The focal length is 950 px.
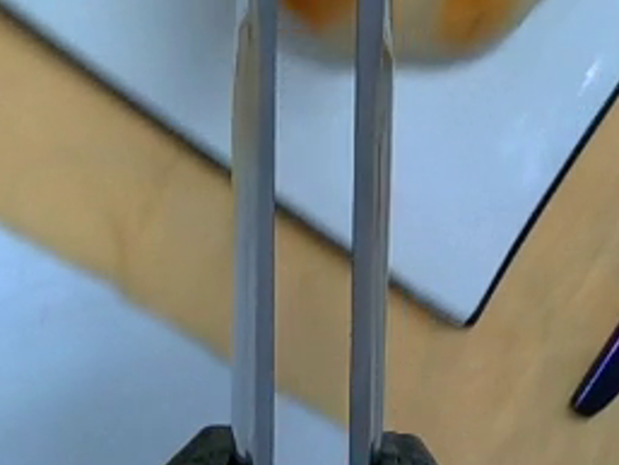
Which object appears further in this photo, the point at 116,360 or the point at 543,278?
the point at 543,278

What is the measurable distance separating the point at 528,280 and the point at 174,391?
133 millimetres

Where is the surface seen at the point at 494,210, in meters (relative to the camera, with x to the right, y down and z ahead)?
(0.064, -0.007, 0.327)

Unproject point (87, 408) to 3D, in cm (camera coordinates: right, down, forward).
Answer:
(-7.4, 5.9, 31.6)

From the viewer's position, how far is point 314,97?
1.026 feet

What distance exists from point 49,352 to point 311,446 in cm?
9.6

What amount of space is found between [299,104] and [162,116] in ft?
0.144

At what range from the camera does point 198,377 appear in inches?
12.69

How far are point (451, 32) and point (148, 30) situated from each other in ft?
0.303

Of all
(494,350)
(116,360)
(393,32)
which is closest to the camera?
(393,32)

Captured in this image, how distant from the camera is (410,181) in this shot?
0.321m

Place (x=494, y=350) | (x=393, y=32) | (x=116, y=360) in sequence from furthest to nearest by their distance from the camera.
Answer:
(x=494, y=350) → (x=116, y=360) → (x=393, y=32)

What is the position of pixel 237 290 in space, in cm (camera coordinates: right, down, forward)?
(-2.4, 2.0, 31.5)

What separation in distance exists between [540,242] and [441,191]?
4.7 centimetres

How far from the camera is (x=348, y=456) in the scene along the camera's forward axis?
0.335m

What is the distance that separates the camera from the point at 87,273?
0.312 m

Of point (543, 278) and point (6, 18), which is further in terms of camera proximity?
point (543, 278)

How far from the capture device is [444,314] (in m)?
0.318

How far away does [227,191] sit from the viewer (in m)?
0.315

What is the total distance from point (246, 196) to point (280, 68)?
0.137 feet

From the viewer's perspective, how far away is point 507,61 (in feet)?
1.072

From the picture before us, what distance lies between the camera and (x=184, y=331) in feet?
1.045
